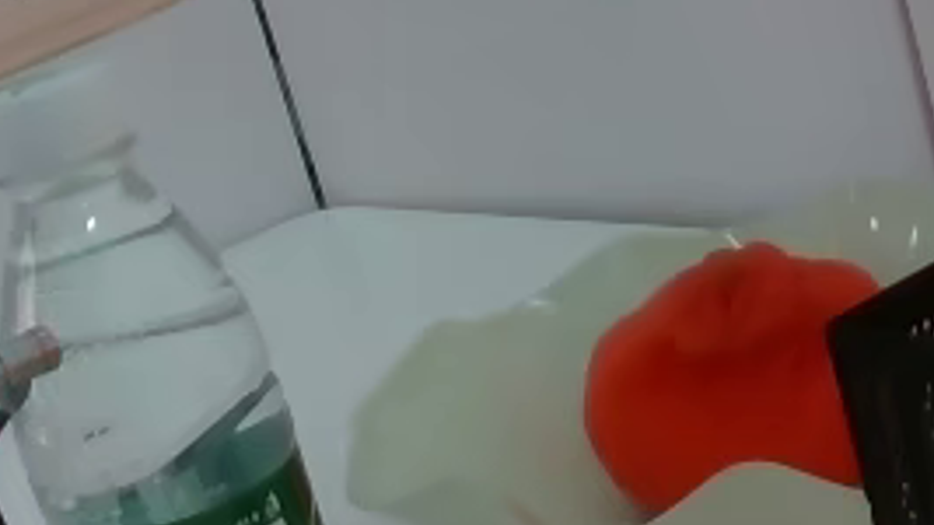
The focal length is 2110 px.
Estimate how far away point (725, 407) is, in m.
0.539
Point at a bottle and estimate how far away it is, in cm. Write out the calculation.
Location: (155, 439)
Edges: (41, 503), (284, 412)
Size in pixels = sqrt((284 - 41)**2 + (503 - 412)**2) = 259 px
True size ~ 5.7 cm
Distance from the camera = focal length * true size / size in pixels = 2110 * 5.7 / 259 = 46.4 cm
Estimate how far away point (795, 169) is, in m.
0.793
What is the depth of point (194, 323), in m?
0.461
